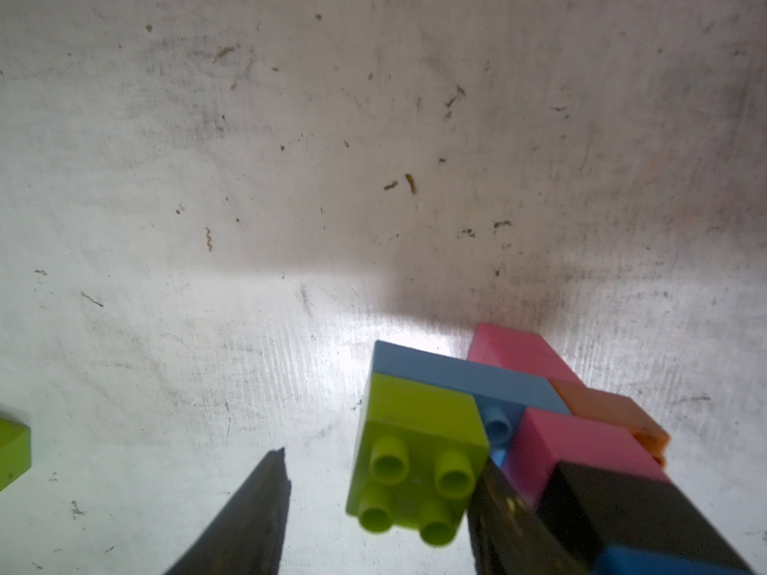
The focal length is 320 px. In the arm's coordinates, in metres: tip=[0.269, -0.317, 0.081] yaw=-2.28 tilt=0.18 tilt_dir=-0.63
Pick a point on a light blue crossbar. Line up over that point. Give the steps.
Light blue crossbar: pixel (462, 378)
Where the gripper would land: (377, 468)
Gap right in the image ~ 0.026 m
Gap up in the image ~ 0.021 m
Image right, in the arm's axes = (cos(yaw), sin(yaw)) = (cos(-2.28), sin(-2.28)) = (-0.651, -0.759)
Image up, in the arm's axes = (-sin(yaw), cos(yaw)) = (0.759, -0.651)
Move = gap right * image right + gap up * image up = 0.026 * (-0.651, -0.759) + 0.021 * (0.759, -0.651) = (-0.001, -0.033) m
New position = tip + move = (0.269, -0.317) + (-0.001, -0.033) = (0.268, -0.350) m
Length of the move = sqrt((-0.001)**2 + (-0.033)**2) = 0.033 m
Already lined up (within 0.02 m)? 0.033 >= 0.02, so no
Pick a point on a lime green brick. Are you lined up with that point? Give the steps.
Lime green brick: pixel (422, 423)
Where the gripper would land: (377, 468)
Gap right in the image ~ 0.011 m
Gap up in the image ~ 0.023 m
Image right, in the arm's axes = (cos(yaw), sin(yaw)) = (cos(-2.28), sin(-2.28)) = (-0.651, -0.759)
Image up, in the arm's axes = (-sin(yaw), cos(yaw)) = (0.759, -0.651)
Move = gap right * image right + gap up * image up = 0.011 * (-0.651, -0.759) + 0.023 * (0.759, -0.651) = (0.010, -0.023) m
New position = tip + move = (0.269, -0.317) + (0.010, -0.023) = (0.279, -0.340) m
Length of the move = sqrt(0.010**2 + (-0.023)**2) = 0.025 m
Lined up (within 0.02 m)? 0.025 >= 0.02, so no
